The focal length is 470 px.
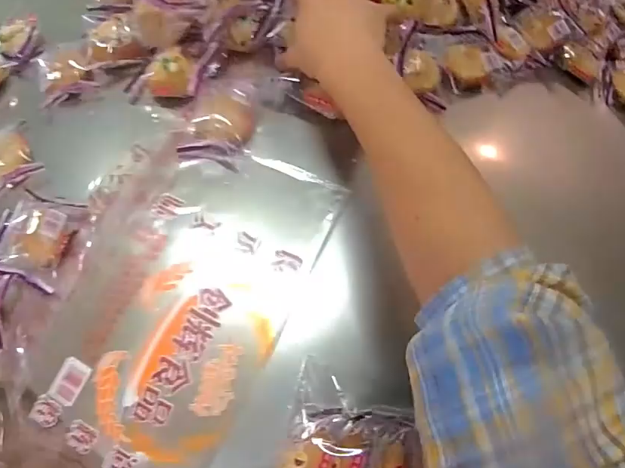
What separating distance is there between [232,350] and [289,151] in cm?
19.9

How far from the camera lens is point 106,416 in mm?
345

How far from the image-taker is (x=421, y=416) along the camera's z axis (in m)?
0.233

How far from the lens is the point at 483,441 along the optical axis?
0.189 metres

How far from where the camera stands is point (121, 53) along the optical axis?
470 mm

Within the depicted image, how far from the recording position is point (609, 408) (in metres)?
0.174

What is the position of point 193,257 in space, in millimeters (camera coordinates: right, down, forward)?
(-104, 20, 398)

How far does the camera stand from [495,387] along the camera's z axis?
19.4cm

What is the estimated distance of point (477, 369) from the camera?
0.663ft

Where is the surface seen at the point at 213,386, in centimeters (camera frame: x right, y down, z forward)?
(-7.8, 12.4, 35.8)

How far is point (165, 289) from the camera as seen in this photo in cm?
38.6

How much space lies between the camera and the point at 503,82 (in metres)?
0.487

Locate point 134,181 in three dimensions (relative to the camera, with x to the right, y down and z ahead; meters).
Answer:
(-0.169, -0.051, 0.421)
